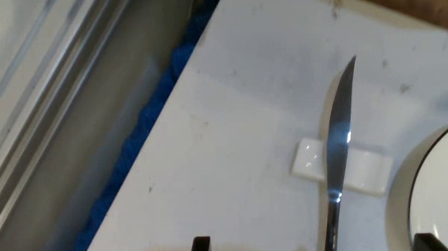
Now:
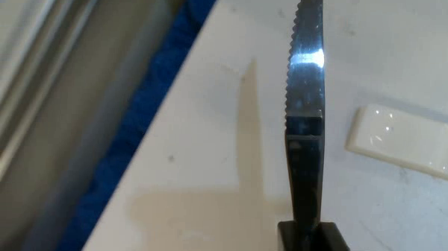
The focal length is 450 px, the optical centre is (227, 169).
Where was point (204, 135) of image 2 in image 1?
[177, 168]
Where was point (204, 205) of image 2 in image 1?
[178, 225]
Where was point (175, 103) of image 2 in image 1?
[153, 144]
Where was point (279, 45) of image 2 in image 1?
[235, 95]
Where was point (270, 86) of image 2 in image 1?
[229, 127]
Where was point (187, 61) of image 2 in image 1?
[163, 110]
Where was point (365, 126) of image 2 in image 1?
[302, 156]
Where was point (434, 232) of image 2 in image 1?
[361, 238]
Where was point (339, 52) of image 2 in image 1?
[281, 99]
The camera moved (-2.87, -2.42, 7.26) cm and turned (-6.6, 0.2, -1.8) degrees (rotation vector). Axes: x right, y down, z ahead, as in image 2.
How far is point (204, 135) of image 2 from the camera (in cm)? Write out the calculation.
In image 1: (177, 168)
Lens distortion: small
Corrected for the turn = (177, 168) rotated by (6.6, -0.2, 1.8) degrees = (176, 114)
Disparity in x = 176 - 204 = -28 px
Pixels from centre = 176 - 227 = -51 px
Depth = (focal length · move right - pixels from centre · move ahead) / disparity = (450 · (-2.87) - (-51) · 7.26) / (-28) = (-1291.5 - (-370.26)) / (-28) = -921.24 / (-28) = 32.9 cm
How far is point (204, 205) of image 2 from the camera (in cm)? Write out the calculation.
In image 1: (178, 225)
Lens distortion: small
Corrected for the turn = (178, 225) rotated by (6.6, -0.2, 1.8) degrees = (176, 171)
Disparity in y = 171 - 205 = -34 px
Pixels from centre = 171 - 169 = 2 px
Depth = (focal length · move down - pixels from centre · move ahead) / disparity = (450 · (-2.42) - 2 · 7.26) / (-34) = (-1089 - 14.52) / (-34) = -1103.52 / (-34) = 32.5 cm
